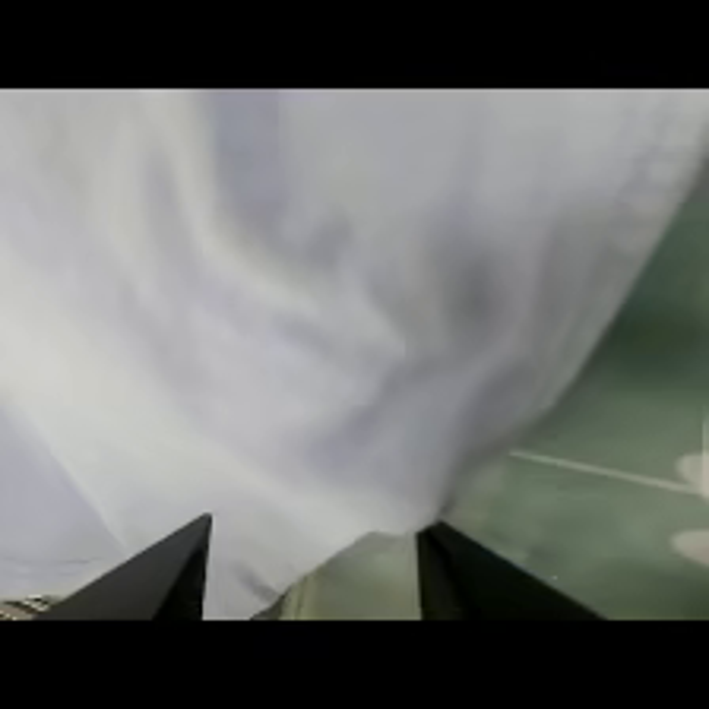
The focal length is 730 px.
[request] I want to know how far the spot at column 58, row 454 is from the camera. In inches, please.
[reply] 10.6
[request] Looking at this photo, is the spot at column 128, row 327 or the spot at column 653, row 498 farther from where the picture was taken?
[reply] spot at column 128, row 327
[request] Distance to the spot at column 36, row 371 exceeds distance to the spot at column 384, row 362 by how much in inches?
[reply] 3.1
[request] How much distance lies between the spot at column 128, row 327 and the spot at column 36, row 371, point to point in inches?
[reply] 2.3
